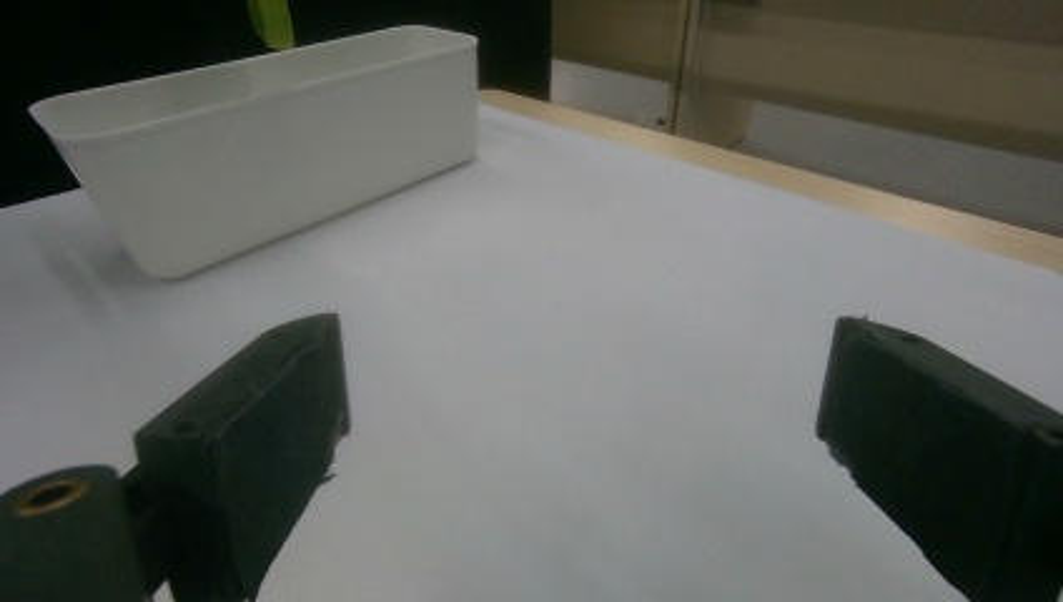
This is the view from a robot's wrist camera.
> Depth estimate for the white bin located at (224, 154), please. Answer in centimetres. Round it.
It's roughly 32 cm from the lens.
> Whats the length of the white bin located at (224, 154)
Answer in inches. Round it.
Best guess, 10 in.
